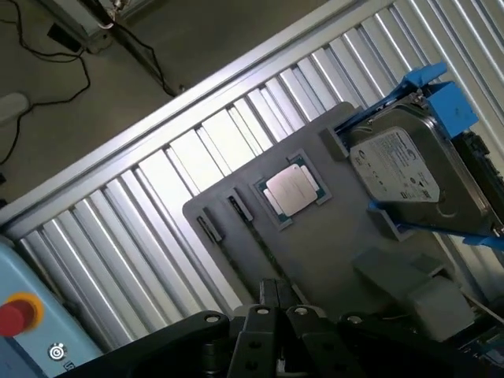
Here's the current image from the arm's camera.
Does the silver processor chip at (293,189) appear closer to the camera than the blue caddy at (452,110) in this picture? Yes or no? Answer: No.
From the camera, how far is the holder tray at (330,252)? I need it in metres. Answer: It's 0.319 metres away.
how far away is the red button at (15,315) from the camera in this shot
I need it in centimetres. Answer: I'd estimate 26.8 centimetres.
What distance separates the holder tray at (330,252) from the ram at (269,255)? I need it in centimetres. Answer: I get 6.3 centimetres.
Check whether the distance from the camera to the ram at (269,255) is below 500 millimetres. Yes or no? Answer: Yes.
